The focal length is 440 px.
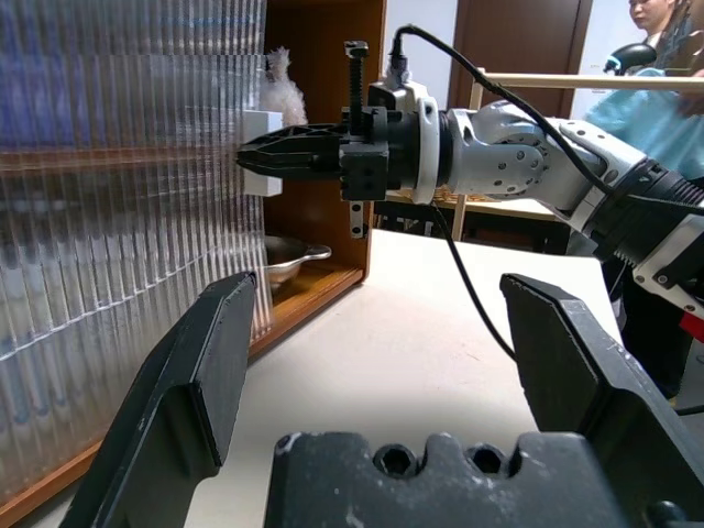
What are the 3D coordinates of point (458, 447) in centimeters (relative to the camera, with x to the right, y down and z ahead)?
(1.5, 2.5, 6.0)

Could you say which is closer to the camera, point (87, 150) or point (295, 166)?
point (87, 150)

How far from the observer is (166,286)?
9.91 inches

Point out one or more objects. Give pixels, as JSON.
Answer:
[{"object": "steel bowl", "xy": [287, 255]}]

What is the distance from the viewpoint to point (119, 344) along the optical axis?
23.1 centimetres

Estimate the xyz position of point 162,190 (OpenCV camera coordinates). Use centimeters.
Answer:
(-10.6, -4.3, 24.0)

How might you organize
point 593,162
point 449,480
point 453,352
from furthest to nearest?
1. point 453,352
2. point 593,162
3. point 449,480

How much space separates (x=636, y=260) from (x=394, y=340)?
194 millimetres

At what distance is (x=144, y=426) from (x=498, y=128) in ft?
0.89

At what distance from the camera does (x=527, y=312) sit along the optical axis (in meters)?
0.09

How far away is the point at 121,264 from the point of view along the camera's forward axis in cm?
22.4

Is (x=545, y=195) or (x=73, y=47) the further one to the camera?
(x=545, y=195)

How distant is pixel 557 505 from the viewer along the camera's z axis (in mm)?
53

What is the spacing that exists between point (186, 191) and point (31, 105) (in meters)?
0.09

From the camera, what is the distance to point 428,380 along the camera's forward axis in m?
0.32

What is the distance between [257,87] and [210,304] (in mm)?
250

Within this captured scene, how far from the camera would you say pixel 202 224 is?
0.27 meters

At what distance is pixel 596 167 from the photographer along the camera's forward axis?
10.82 inches
